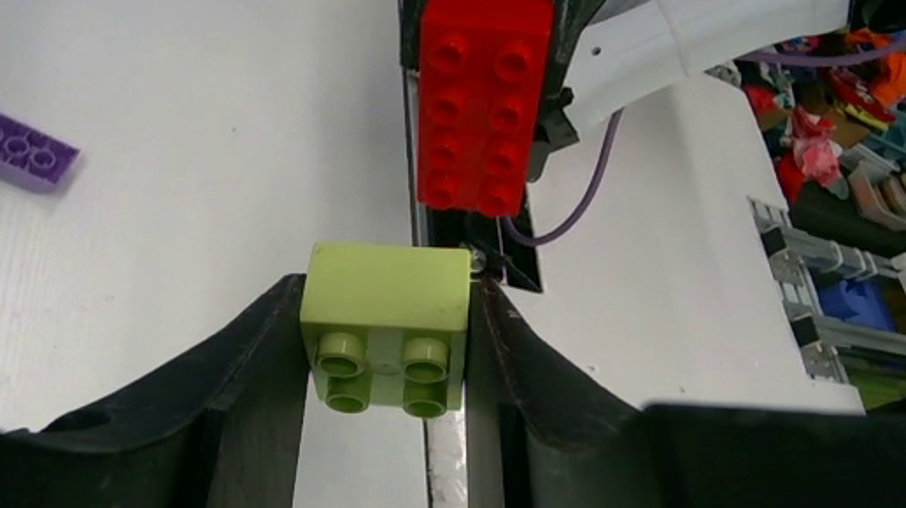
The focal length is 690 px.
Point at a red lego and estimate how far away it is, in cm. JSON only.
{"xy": [484, 39], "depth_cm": 16.7}
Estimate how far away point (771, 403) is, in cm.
70.8
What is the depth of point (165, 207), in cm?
46.6
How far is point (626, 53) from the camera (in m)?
0.474
